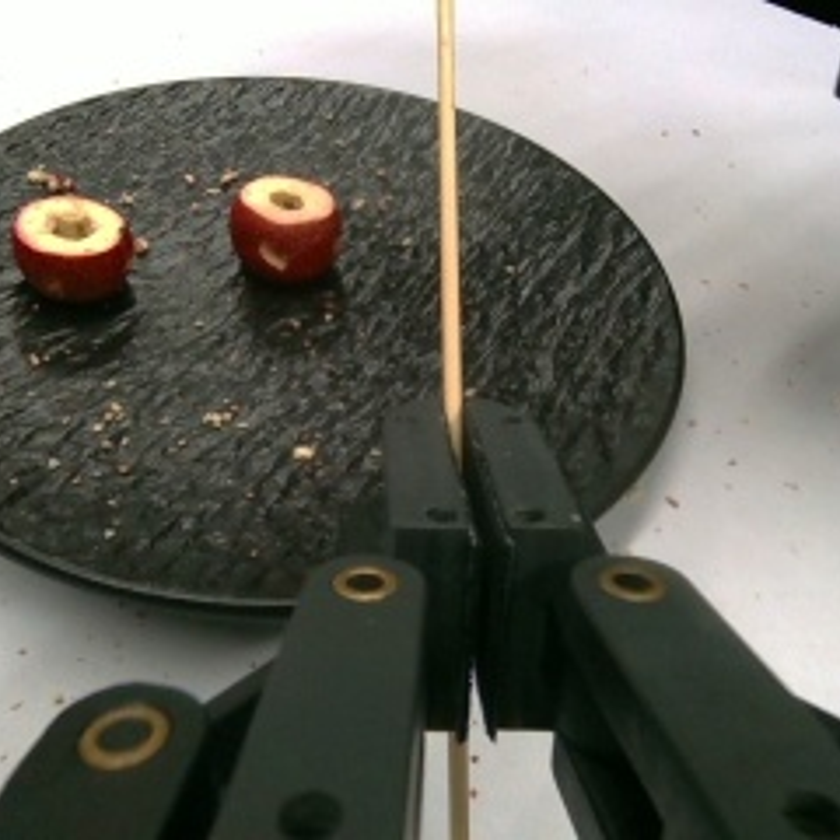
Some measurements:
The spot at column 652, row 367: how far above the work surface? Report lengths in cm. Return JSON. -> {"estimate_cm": 2}
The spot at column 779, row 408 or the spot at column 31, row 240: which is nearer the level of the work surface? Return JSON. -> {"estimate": "spot at column 779, row 408"}
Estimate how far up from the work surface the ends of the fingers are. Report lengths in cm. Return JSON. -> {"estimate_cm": 6}
